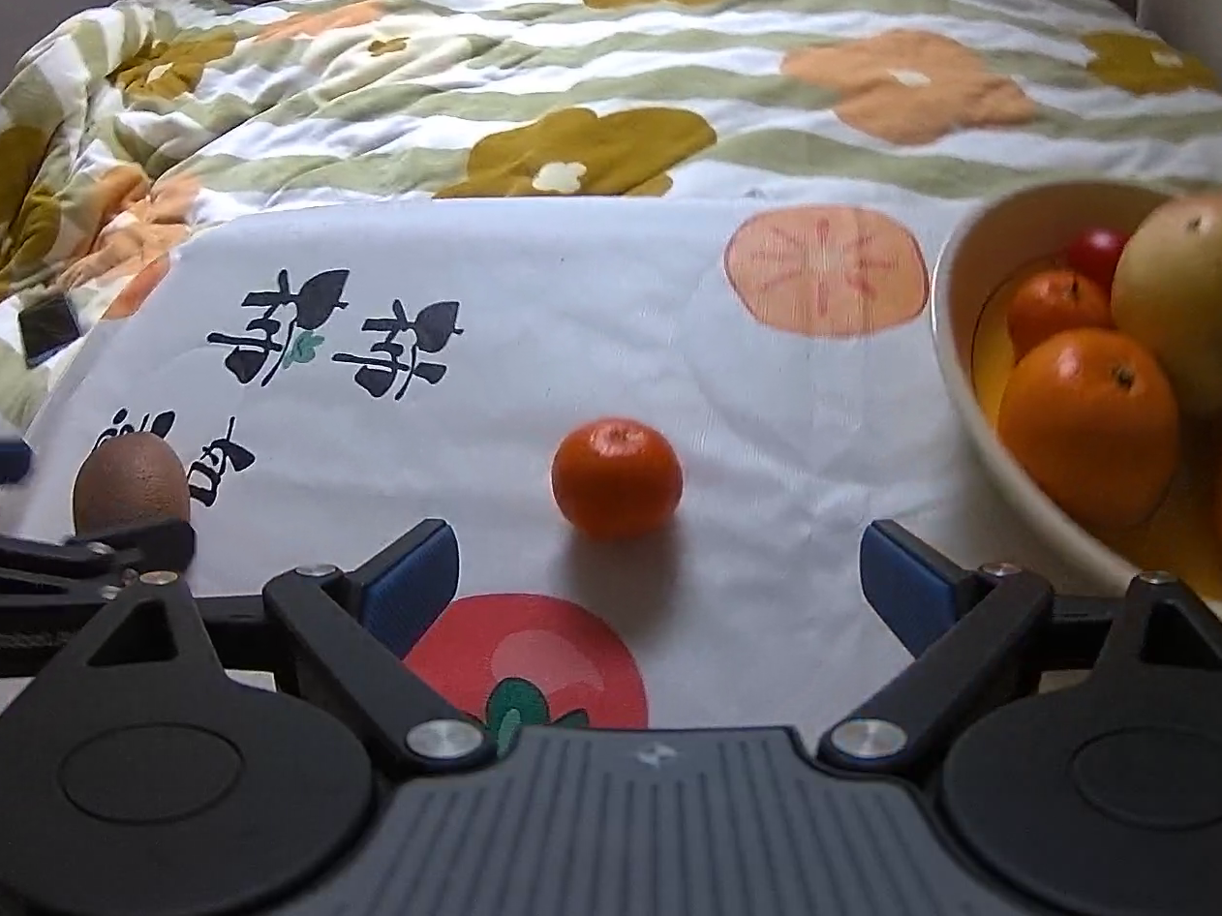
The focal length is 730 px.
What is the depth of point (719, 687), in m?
0.178
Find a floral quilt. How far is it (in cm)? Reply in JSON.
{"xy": [546, 84], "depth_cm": 82.5}
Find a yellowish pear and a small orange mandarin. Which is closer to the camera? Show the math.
Yellowish pear: pixel (1210, 301), depth ≈ 16.4 cm
Small orange mandarin: pixel (616, 478), depth ≈ 19.6 cm
Compare the depths: 16.4 < 19.6
Closer to the camera: yellowish pear
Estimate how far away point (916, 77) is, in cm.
74.4
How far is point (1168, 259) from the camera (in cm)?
17.6
